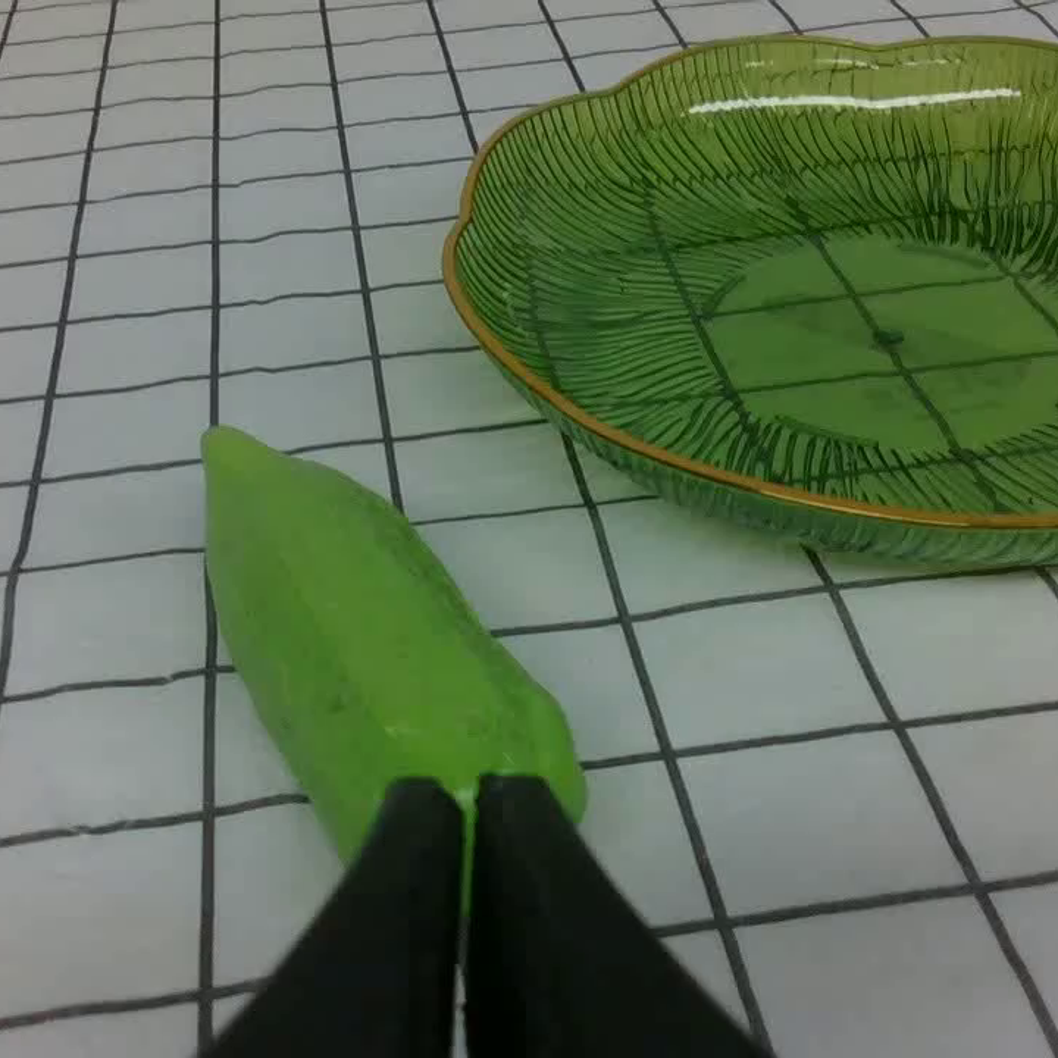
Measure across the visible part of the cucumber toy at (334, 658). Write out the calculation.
Real size ≈ 4.6 cm
Opposite edges: (254, 706), (456, 587)
Size in pixels = √((456 − 254)² + (706 − 587)²) = 234 px
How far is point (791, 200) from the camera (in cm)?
42.6
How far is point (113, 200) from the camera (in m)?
0.472
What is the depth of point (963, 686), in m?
0.285
